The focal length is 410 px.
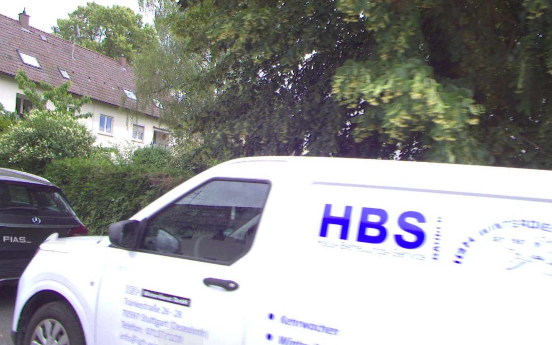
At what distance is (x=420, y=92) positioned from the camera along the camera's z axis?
2484 millimetres

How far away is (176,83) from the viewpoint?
26.9ft

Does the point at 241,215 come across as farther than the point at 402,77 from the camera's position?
Yes

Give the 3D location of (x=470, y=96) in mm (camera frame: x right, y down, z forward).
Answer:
(1259, -471, 2667)

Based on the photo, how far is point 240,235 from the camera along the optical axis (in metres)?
4.00

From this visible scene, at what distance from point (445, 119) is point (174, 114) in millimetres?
26634

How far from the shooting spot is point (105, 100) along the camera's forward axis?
31.8 m

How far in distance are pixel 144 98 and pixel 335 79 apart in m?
22.2

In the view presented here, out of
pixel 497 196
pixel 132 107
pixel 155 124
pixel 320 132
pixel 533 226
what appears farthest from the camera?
pixel 155 124

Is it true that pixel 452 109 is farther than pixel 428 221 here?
Yes

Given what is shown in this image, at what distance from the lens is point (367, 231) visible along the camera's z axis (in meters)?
1.99

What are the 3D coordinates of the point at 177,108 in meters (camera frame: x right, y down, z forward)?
(-6.36, -4.00, 27.36)

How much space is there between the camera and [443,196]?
1.92 metres

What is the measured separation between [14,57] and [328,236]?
1232 inches

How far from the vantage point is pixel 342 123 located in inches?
157

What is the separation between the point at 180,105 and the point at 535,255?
87.1ft

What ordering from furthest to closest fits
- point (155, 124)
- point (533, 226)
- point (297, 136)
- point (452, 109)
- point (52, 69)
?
point (155, 124), point (52, 69), point (297, 136), point (452, 109), point (533, 226)

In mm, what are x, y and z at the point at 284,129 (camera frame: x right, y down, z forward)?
(102, -445, 4489)

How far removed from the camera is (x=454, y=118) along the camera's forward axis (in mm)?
2724

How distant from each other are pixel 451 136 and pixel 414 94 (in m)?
0.57

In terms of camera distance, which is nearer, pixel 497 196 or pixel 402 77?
pixel 497 196

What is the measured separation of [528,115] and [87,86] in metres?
32.2

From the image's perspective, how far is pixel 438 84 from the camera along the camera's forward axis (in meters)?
2.57
